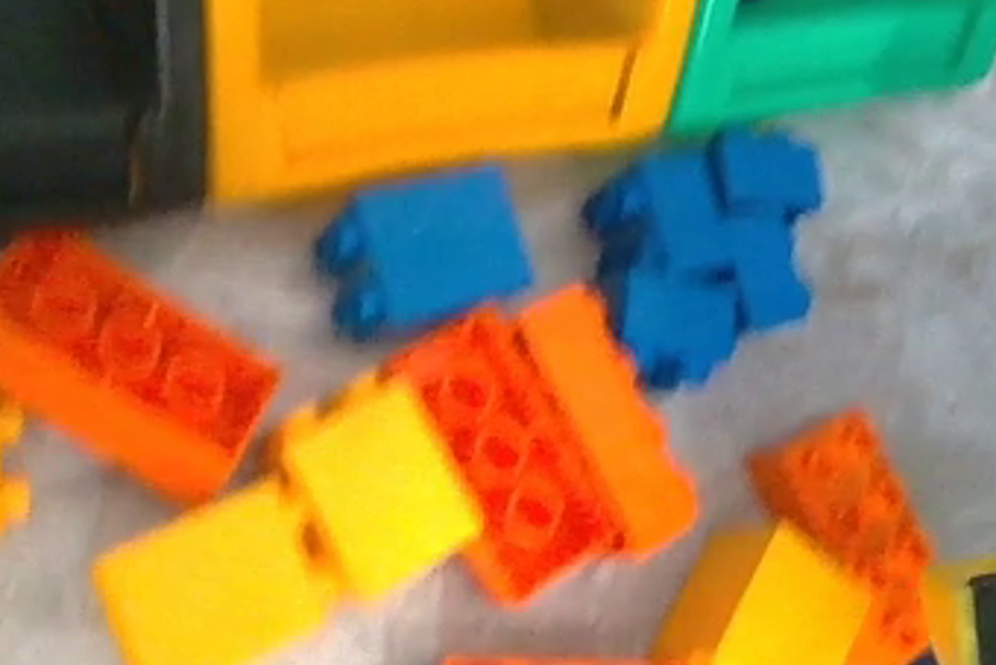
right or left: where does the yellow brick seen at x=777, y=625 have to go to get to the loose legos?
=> Left.
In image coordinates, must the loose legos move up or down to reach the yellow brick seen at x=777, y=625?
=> Down.
